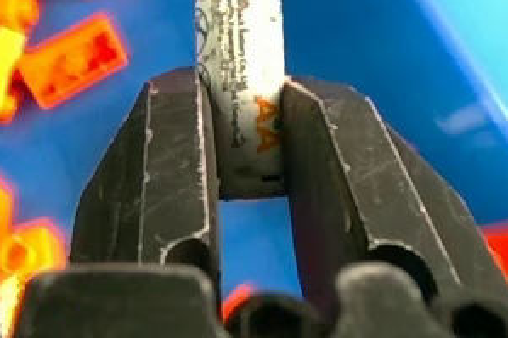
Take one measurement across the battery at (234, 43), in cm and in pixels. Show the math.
Physical size ≈ 1.3 cm
Opposite edges: (195, 46), (282, 41)
Apparent size = √((282 - 195)² + (46 - 41)²) = 87 px
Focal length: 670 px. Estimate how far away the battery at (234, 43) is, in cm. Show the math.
Distance = focal length · physical size / apparent size = 670 · 1.3 / 87 = 10.0 cm
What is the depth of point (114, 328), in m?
0.053
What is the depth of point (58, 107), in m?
0.208
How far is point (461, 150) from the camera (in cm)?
19.2
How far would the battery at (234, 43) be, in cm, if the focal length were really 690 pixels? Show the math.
Distance = focal length · physical size / apparent size = 690 · 1.3 / 87 = 10.3 cm
